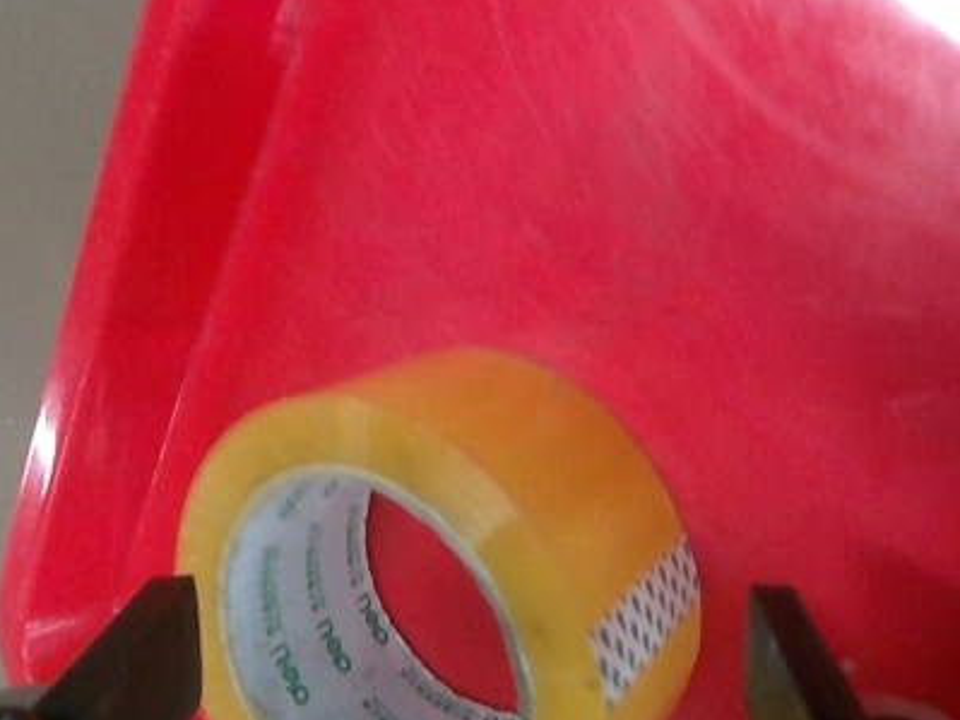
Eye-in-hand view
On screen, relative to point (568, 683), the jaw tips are higher.
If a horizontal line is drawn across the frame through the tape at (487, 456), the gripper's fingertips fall below it.
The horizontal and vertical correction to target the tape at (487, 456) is 0.001 metres right and 0.022 metres up.
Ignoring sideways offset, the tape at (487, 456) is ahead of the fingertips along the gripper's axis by 0.015 metres.
